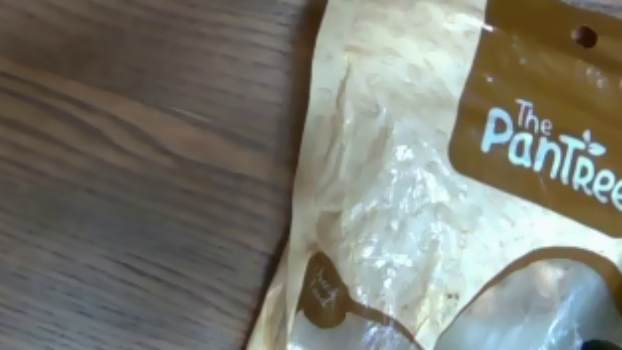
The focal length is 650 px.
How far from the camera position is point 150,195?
0.707ft

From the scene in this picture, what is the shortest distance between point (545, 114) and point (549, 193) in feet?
0.074

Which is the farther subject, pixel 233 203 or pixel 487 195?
pixel 233 203

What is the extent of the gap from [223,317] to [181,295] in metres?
0.017

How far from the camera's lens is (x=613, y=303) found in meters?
0.208

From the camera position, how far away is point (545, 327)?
19.9cm

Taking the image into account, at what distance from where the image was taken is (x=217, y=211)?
21.9 centimetres

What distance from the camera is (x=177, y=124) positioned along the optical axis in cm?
21.0

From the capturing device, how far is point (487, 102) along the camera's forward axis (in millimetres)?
188

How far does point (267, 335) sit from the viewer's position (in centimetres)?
22.4

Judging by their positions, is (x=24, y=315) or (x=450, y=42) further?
(x=24, y=315)

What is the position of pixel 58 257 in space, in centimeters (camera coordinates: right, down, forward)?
(-8.9, 2.9, 21.9)

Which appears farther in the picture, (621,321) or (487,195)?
(621,321)

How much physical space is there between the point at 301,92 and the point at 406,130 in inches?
1.76

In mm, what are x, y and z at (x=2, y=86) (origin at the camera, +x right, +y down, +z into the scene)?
(-102, -29, 202)

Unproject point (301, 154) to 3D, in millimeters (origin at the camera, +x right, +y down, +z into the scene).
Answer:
(-4, -6, 196)

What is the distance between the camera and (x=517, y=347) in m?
0.197

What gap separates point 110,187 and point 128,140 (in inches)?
0.71

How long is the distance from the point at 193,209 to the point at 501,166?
98 millimetres

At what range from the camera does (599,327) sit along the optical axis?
0.206 meters

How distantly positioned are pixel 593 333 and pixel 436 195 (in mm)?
68
